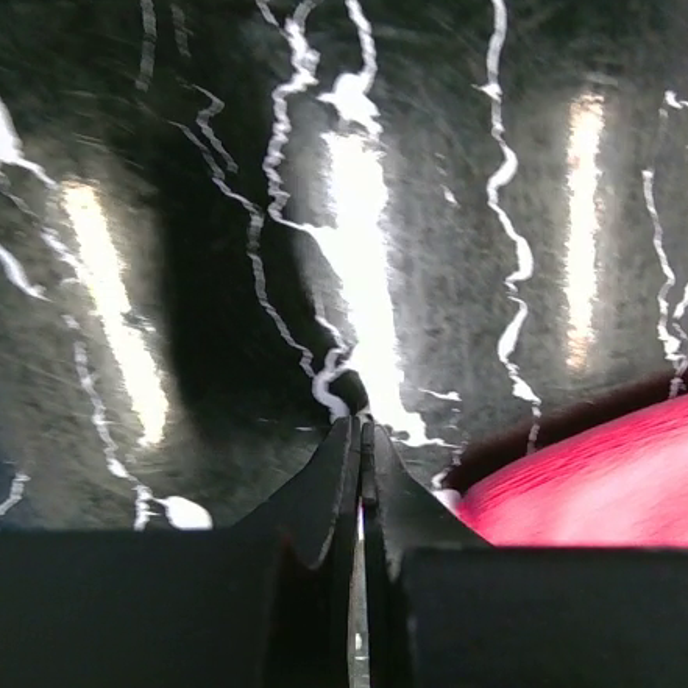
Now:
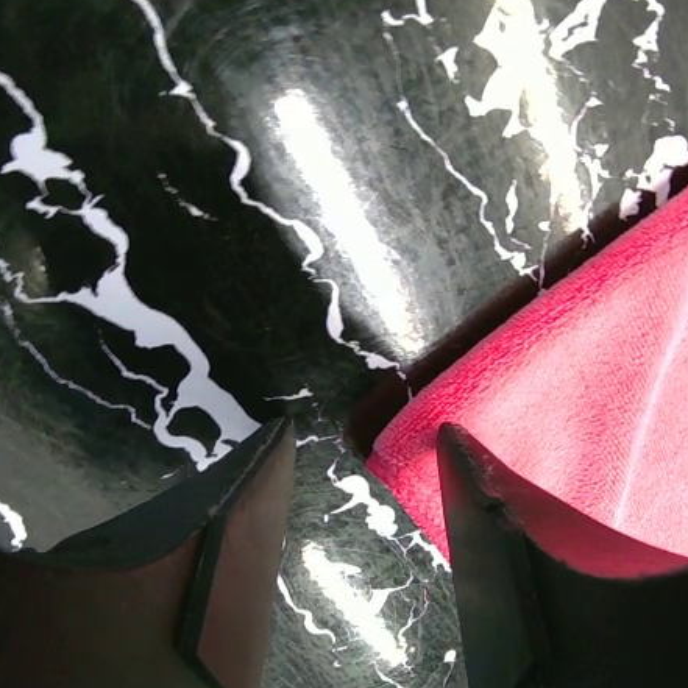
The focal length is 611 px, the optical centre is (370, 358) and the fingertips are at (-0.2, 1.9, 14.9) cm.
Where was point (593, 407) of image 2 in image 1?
[661, 520]
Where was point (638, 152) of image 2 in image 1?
out of view
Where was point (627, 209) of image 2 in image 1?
out of view
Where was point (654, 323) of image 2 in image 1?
out of view
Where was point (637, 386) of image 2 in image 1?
out of view
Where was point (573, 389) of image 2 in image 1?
[653, 497]
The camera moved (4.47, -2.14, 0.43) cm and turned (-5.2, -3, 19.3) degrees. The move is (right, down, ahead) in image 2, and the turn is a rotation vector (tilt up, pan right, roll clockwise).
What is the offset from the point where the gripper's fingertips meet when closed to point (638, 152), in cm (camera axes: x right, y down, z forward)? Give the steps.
In image 1: out of view, so can't triangulate
Depth: about 15.2 cm
Right of the camera: about 6.8 cm
Down from the camera: about -5.2 cm
Offset = (right, down, depth) - fingertips = (6.8, -5.2, 15.2) - (-0.2, 1.9, 14.9) = (7.0, -7.1, 0.3) cm
Would closing now pinch that exact spot? no
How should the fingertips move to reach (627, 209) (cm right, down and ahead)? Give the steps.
In image 1: out of view, so can't triangulate
Depth: about 15.8 cm
Right of the camera = (x - centre x) * depth / focal length = (627 - 370) * 15.8 / 611 = 6.6 cm
Down from the camera = (y - centre y) * depth / focal length = (209 - 358) * 15.8 / 611 = -3.9 cm
Offset = (right, down, depth) - fingertips = (6.6, -3.9, 15.8) - (-0.2, 1.9, 14.9) = (6.8, -5.8, 0.9) cm
Would closing now pinch that exact spot? no
